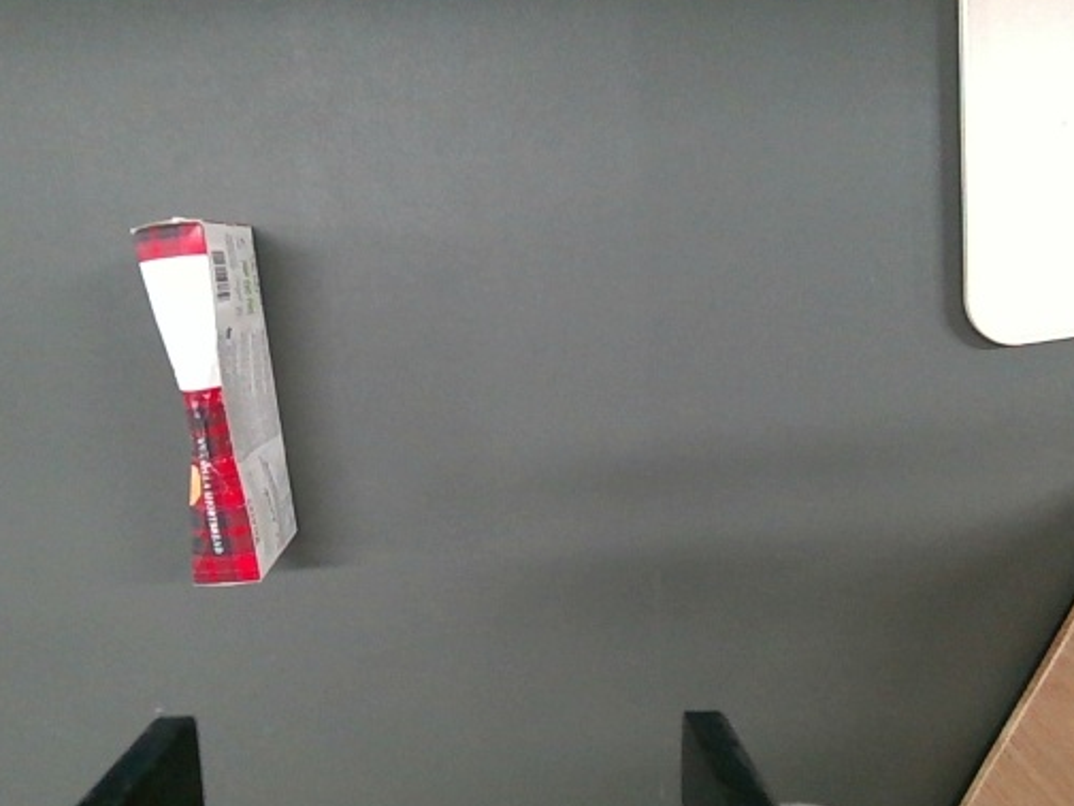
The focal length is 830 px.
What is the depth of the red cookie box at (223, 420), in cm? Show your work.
True span ≈ 21.2 cm
Opposite edges: (190, 220), (251, 583)
Apparent span = √((251 - 190)² + (583 - 220)²) = 368 px
Depth = focal length · true span / apparent span = 830 · 21.2 / 368 = 47.8 cm
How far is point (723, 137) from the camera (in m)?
0.527
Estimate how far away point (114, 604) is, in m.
0.607
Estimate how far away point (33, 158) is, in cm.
53.8
